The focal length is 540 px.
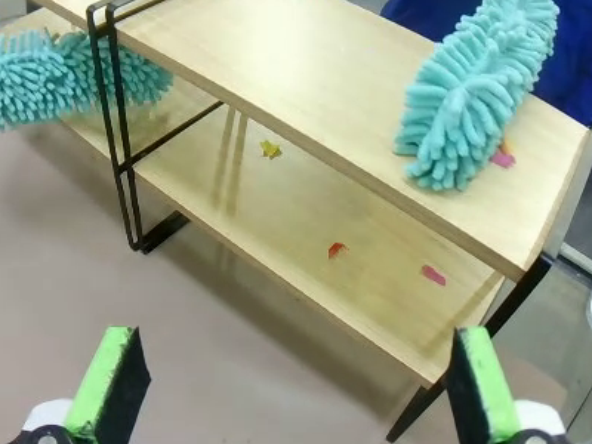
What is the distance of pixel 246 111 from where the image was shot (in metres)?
0.394

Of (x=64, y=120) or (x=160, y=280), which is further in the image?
(x=160, y=280)

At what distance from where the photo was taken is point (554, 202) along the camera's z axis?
1.170 feet

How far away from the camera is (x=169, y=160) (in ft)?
1.939

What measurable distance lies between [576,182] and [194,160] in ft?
1.331

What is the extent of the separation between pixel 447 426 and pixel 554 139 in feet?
1.182

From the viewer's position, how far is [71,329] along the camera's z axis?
61.2 cm

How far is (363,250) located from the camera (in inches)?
21.12

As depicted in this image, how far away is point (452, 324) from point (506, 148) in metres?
0.183

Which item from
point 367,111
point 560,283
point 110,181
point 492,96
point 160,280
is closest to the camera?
point 492,96

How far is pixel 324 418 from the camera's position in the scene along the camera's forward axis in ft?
1.913

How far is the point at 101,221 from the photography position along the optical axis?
71.9 cm

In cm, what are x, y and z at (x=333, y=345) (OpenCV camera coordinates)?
(4.6, 15.1, 64.3)

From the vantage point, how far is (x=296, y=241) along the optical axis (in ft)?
1.762

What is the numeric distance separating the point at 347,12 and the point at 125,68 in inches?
10.20

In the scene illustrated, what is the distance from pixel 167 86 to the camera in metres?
0.620

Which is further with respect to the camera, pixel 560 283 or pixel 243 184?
pixel 560 283

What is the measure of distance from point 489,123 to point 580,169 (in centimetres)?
8.5

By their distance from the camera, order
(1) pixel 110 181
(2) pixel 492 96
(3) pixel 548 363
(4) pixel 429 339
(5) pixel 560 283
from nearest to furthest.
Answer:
(2) pixel 492 96, (4) pixel 429 339, (1) pixel 110 181, (3) pixel 548 363, (5) pixel 560 283

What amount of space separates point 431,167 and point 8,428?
0.529 m

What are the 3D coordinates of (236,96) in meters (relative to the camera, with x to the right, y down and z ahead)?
(-0.045, -0.094, 0.393)

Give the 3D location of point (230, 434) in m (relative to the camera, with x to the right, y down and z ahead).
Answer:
(-0.072, 0.235, 0.558)

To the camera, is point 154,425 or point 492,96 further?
point 154,425
